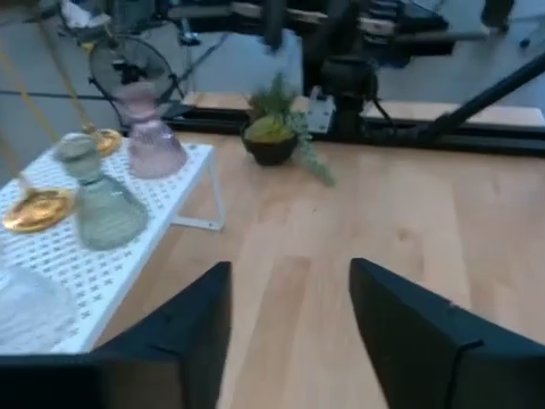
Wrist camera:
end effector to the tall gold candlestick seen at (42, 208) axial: 247mm
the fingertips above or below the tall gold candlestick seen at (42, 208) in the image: below
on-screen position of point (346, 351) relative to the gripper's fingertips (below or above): below
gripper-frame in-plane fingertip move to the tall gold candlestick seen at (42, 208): 223mm to the left, 70mm down
